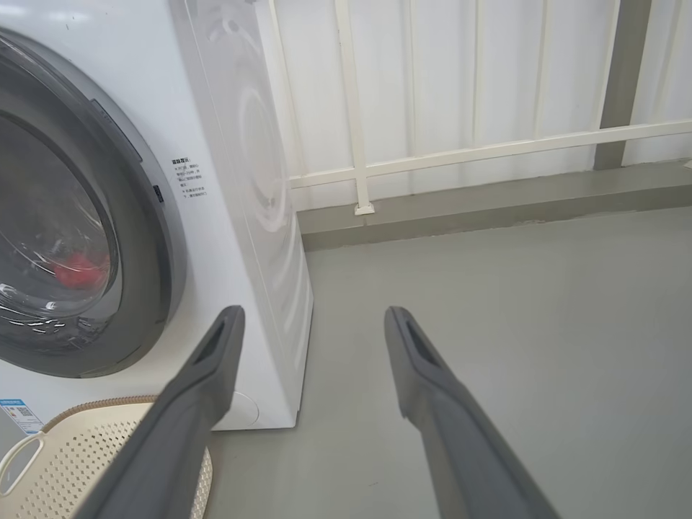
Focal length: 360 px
1. Could you check which is nearer to the camera, pixel (478,358) or pixel (423,297)?
Pixel (478,358)
2. Of pixel (517,52) and pixel (493,318), which sits deeper in the scene?
Pixel (517,52)
3. i need the depth for pixel (675,120)
Give it in mm.
1282 millimetres
4. Between pixel (316,52) and pixel (245,142), what's closest to the camera?
Pixel (245,142)
